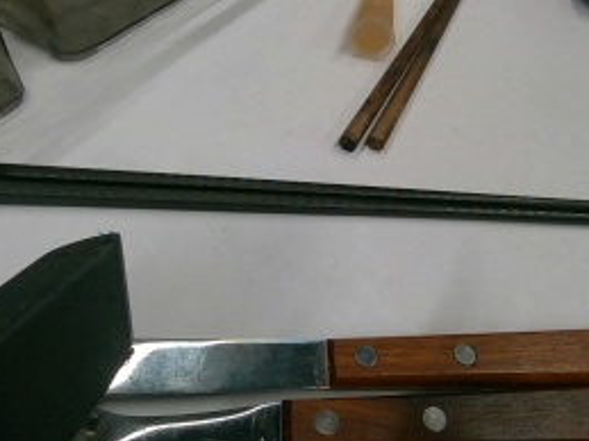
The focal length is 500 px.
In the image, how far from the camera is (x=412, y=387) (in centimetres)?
12.6

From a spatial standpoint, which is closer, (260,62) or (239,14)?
(260,62)

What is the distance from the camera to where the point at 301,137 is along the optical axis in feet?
0.630

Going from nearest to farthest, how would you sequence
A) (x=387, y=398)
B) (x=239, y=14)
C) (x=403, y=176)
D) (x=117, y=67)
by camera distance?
(x=387, y=398) < (x=403, y=176) < (x=117, y=67) < (x=239, y=14)

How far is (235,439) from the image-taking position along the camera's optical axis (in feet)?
0.387

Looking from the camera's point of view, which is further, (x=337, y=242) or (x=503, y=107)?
(x=503, y=107)

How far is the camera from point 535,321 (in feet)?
0.486

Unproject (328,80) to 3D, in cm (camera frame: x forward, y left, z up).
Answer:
(21.5, -1.5, 6.1)

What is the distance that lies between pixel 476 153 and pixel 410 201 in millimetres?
44

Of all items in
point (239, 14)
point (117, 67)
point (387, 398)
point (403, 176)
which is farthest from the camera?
point (239, 14)

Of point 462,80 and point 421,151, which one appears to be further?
point 462,80

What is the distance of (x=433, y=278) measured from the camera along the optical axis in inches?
6.14

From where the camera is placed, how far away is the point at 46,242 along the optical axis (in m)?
0.155

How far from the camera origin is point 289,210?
0.168 meters

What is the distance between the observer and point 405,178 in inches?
7.18

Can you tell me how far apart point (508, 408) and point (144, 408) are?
0.299ft

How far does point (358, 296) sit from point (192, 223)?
5.8cm

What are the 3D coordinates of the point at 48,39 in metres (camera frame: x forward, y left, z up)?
(0.205, 0.099, 0.073)

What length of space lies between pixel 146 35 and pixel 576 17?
23.6cm

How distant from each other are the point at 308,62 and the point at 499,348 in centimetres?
14.9

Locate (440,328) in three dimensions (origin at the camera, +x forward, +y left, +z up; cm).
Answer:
(14.5, -4.4, -3.2)

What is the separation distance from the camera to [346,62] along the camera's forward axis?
8.87 inches
